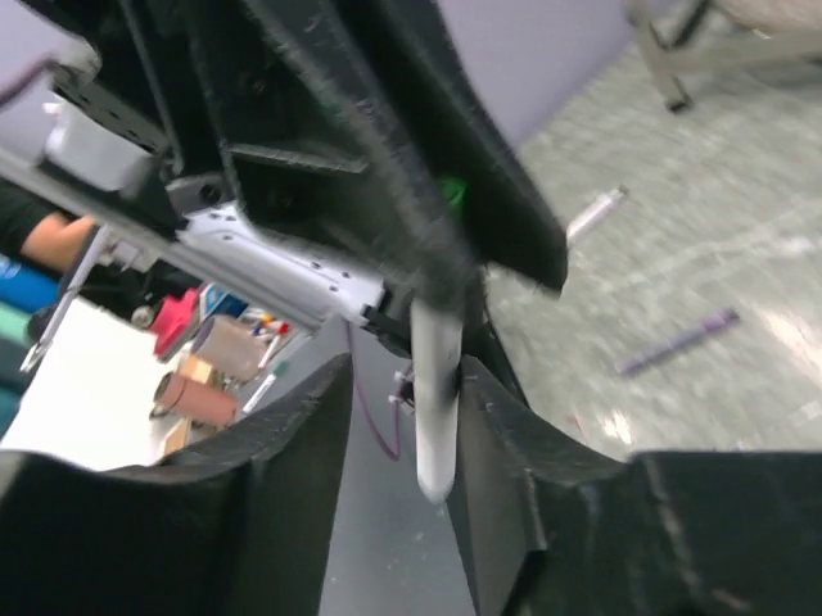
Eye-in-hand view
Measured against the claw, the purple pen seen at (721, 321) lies right.
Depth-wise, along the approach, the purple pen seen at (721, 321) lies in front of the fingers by 17.4 cm.
